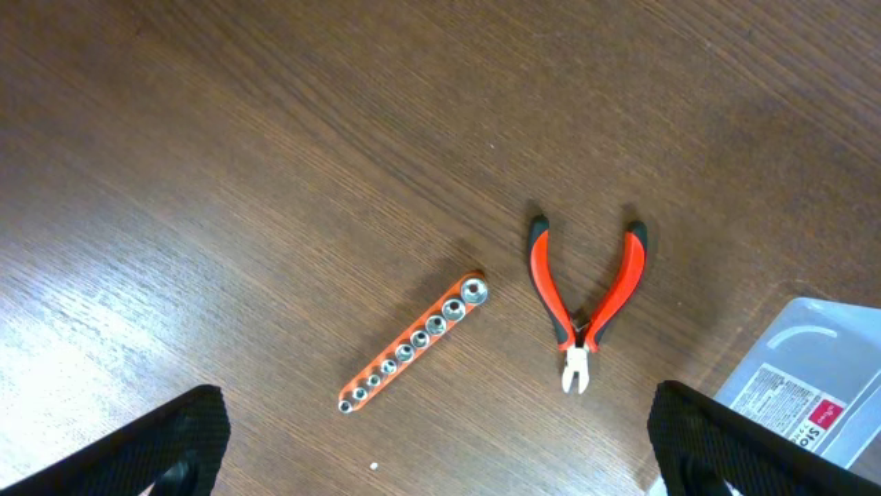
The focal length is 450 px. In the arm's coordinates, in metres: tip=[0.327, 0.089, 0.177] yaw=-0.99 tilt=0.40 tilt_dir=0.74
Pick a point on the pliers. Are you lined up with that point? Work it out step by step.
Pliers: pixel (580, 338)
Spot straight below the gripper: (458, 286)
Error right in the picture ~ 0.075 m
Error up in the picture ~ -0.031 m
Picture right, in the arm's axes = (cos(yaw), sin(yaw)) = (cos(-0.99), sin(-0.99)) = (0.549, -0.836)
Picture up, in the arm's axes = (-sin(yaw), cos(yaw)) = (0.836, 0.549)
Move = error right * picture right + error up * picture up = 0.075 * (0.549, -0.836) + (-0.031) * (0.836, 0.549) = (0.015, -0.080) m
New position = tip + move = (0.327, 0.089) + (0.015, -0.080) = (0.342, 0.009) m
Distance to move = sqrt(0.015**2 + (-0.080)**2) = 0.081 m
Lined up (within 0.02 m)? 0.081 >= 0.02, so no
